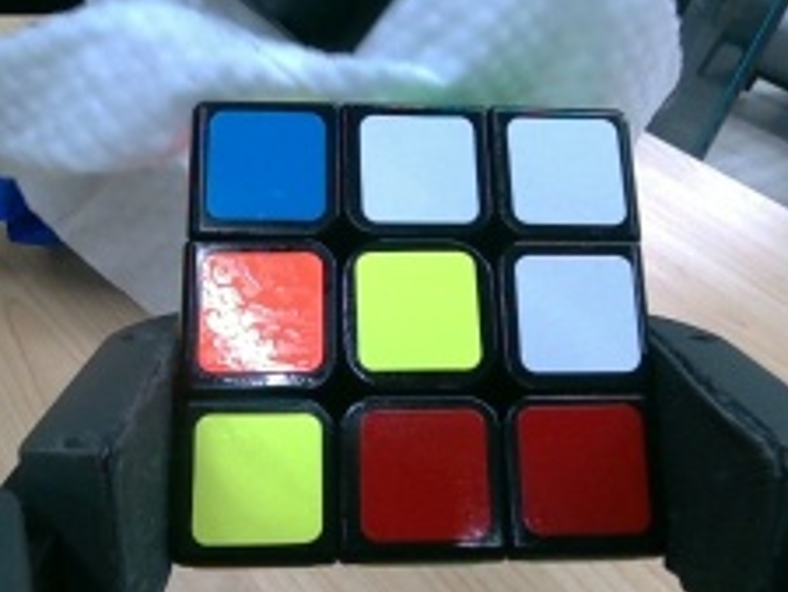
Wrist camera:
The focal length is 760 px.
If a cloth is pulled across the picture starting from the right edge, which gets covered first: the scrambled colour cube at (415, 331) or the wipe?
Answer: the wipe
The wipe would fall on which page of a book spread, left or right, if the image is printed as-is?
Answer: right
Suppose you tipped the photo onto its side so its top edge faced right. Which of the scrambled colour cube at (415, 331) or the wipe would sit nearer the right edge?
Answer: the wipe
